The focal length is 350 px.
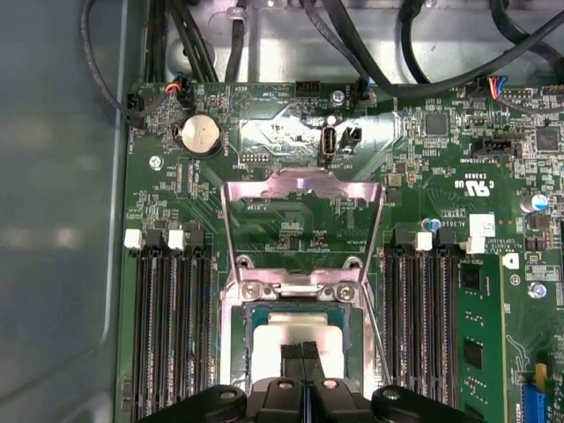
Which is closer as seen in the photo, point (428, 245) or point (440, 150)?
point (428, 245)

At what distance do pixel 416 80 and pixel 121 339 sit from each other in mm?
209

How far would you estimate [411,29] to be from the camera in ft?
0.641

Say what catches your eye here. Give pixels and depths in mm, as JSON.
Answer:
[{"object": "cpu cover", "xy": [304, 184], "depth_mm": 174}]

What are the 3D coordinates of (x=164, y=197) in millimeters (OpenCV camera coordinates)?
(-60, -9, 182)

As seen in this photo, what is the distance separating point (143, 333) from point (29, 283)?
0.067m

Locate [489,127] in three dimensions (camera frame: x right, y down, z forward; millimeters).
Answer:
(110, -46, 182)

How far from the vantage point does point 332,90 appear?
0.609ft

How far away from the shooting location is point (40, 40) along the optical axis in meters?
0.123

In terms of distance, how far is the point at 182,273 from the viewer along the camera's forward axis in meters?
0.174

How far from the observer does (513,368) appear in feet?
0.564

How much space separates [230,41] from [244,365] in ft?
0.591

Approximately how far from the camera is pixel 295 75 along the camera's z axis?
0.658 feet

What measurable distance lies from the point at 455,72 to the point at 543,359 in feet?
0.521

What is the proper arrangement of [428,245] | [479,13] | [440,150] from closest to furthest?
1. [428,245]
2. [440,150]
3. [479,13]

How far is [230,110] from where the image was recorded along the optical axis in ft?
0.608

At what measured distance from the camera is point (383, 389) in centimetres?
10.5

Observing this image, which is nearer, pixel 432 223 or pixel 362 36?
pixel 432 223
